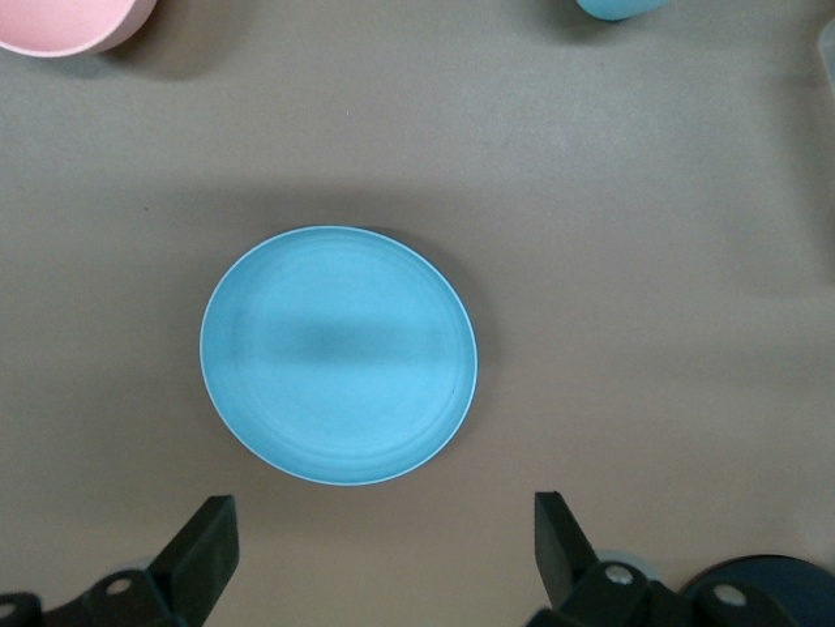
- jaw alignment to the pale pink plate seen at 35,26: 21.9 cm to the left and 21.6 cm up
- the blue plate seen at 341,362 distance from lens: 38.3 cm
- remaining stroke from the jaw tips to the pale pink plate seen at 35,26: 16.6 cm
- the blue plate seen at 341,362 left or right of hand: Left
